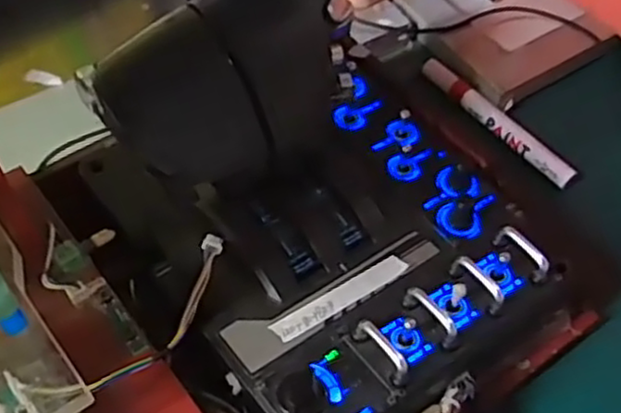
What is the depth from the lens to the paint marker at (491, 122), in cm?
50.9
